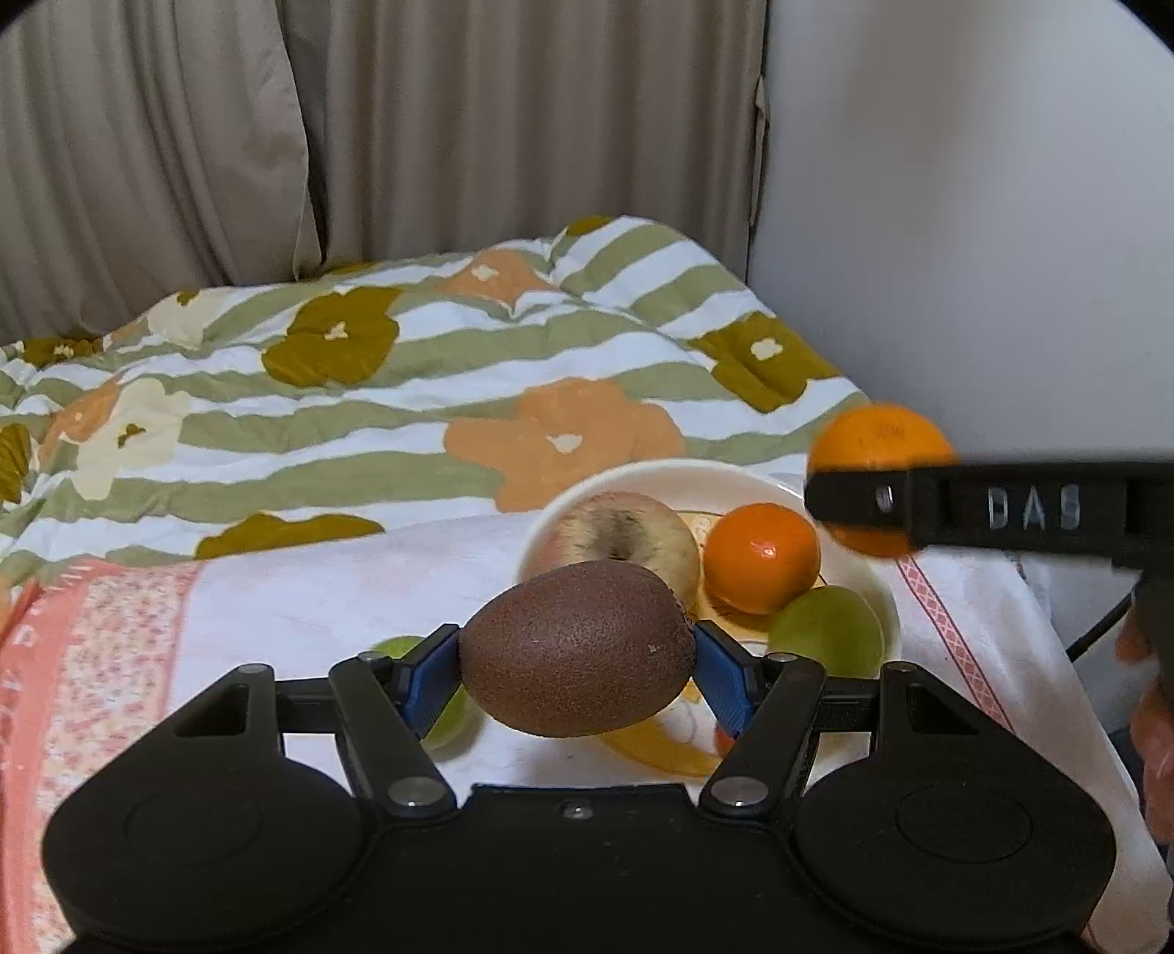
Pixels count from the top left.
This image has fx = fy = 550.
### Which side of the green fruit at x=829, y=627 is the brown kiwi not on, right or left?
Right.

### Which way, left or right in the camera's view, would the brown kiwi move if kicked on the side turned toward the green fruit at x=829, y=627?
Left.

